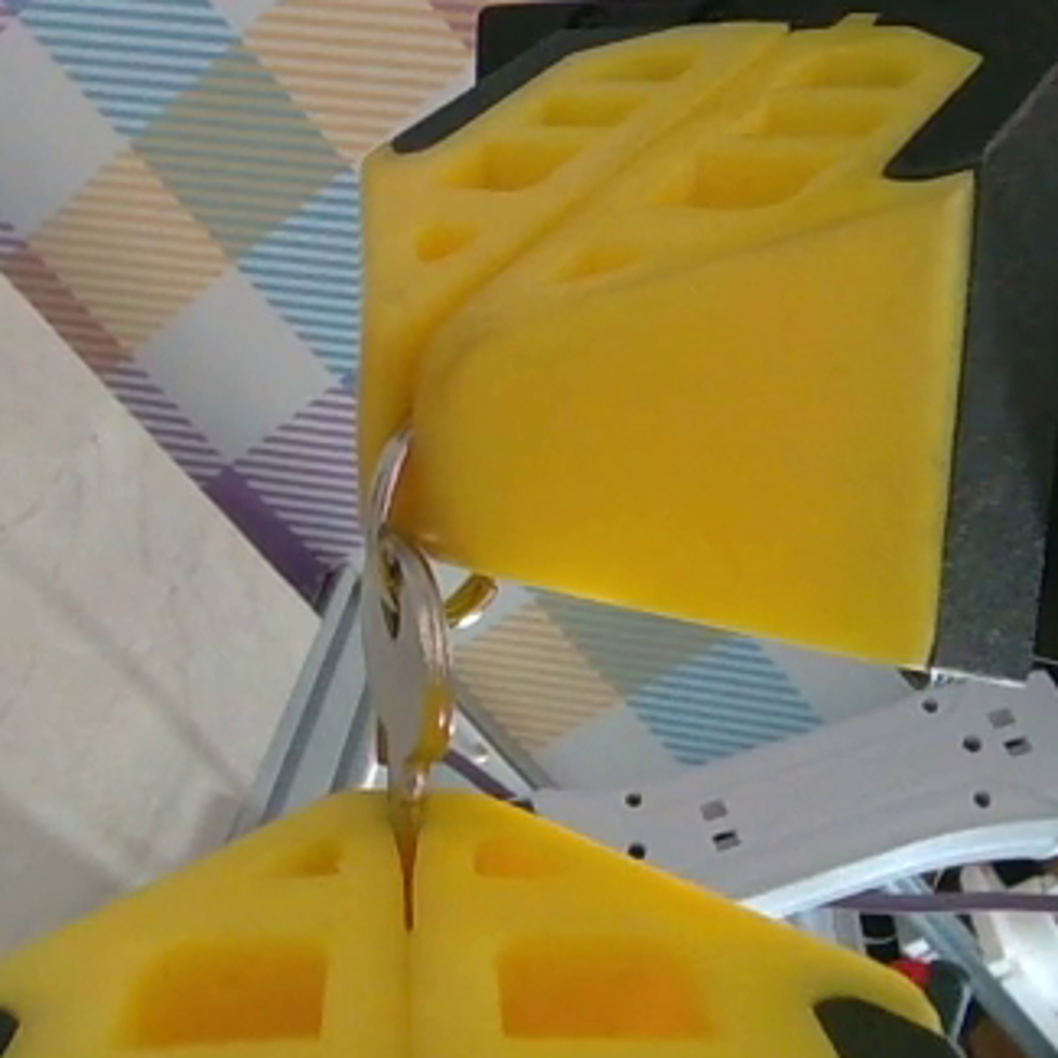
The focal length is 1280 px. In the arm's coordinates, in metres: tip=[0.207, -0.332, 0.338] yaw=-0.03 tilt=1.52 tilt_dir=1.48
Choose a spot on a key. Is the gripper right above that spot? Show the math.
Key: at (411, 685)
Where the gripper would land: (408, 865)
Offset right in the picture ≈ -0.016 m
Offset up in the picture ≈ -0.003 m
Picture right, in the arm's axes = (cos(yaw), sin(yaw)) = (cos(-0.03), sin(-0.03)) = (1.000, -0.030)
Picture up, in the arm's axes = (-sin(yaw), cos(yaw)) = (0.030, 1.000)
Move = offset right × picture right + offset up × picture up = -0.016 × (1.000, -0.030) + (-0.003) × (0.030, 1.000) = (-0.016, -0.003) m
Target = tip + move = (0.207, -0.332) + (-0.016, -0.003) = (0.191, -0.335) m
Length of the move = √((-0.016)² + (-0.003)²) = 0.016 m
Lined up (within 0.02 m)? 0.016 < 0.02, so yes
